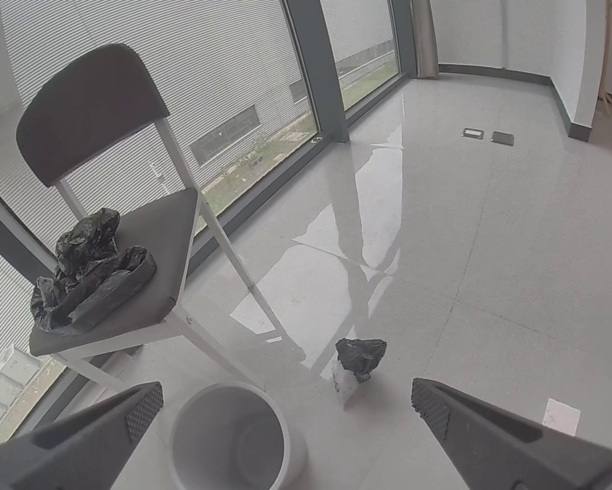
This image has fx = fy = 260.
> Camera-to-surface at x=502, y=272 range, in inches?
27.7 inches
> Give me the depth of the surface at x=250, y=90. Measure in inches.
42.7 inches
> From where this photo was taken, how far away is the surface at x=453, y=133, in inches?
52.4 inches
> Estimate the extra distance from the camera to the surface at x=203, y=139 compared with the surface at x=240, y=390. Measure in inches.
21.9 inches
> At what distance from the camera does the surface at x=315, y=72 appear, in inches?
49.5 inches
